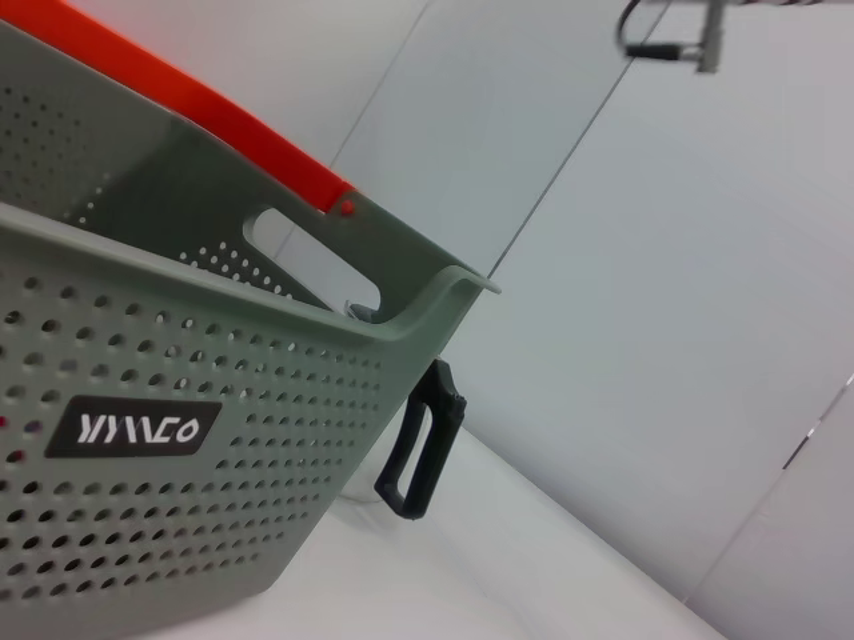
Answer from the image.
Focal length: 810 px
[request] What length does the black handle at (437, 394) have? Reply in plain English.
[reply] About 10.2 centimeters.
